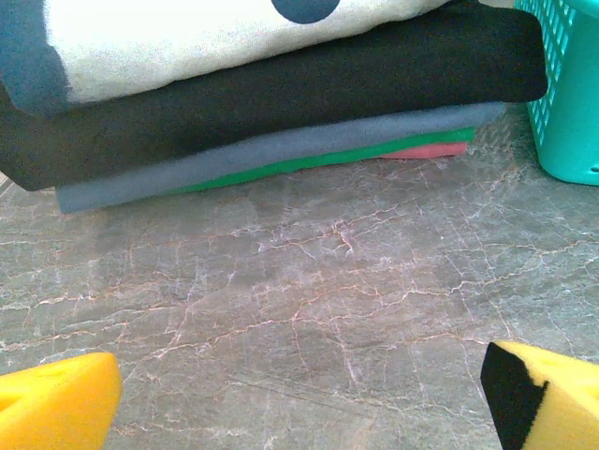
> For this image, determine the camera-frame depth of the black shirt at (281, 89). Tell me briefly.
Somewhere near 16.1cm.
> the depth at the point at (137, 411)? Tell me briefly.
Approximately 15.3cm.
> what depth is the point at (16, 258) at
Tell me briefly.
About 20.8cm from the camera.
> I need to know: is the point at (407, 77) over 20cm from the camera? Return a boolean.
False
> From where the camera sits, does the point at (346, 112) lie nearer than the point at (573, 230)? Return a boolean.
True
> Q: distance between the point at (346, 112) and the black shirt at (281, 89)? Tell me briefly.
Around 3.2cm, point to point.
